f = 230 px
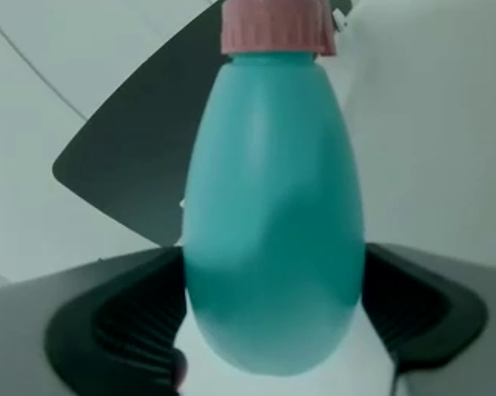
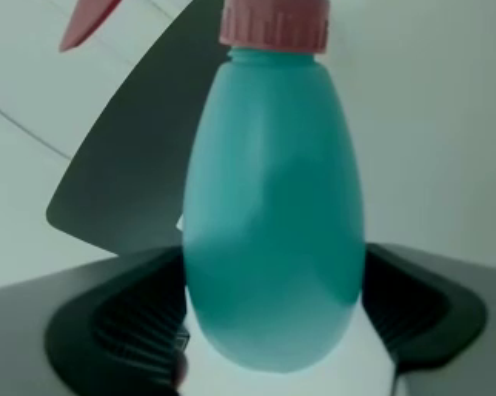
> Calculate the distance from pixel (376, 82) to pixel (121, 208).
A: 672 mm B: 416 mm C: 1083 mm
B: 416 mm
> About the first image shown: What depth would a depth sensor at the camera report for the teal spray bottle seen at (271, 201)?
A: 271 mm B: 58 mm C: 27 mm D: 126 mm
B: 58 mm
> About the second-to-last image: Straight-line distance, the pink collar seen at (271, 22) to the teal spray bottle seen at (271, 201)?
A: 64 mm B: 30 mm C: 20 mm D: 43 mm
D: 43 mm
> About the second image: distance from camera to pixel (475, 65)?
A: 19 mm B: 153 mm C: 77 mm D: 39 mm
B: 153 mm
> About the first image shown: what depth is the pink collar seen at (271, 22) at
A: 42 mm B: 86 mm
A: 42 mm
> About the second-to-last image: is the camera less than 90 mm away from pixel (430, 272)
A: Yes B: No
A: Yes
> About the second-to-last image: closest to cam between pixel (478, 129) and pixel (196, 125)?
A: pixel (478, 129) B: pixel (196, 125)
A: pixel (478, 129)
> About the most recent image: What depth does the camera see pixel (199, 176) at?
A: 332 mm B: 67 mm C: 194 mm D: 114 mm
B: 67 mm
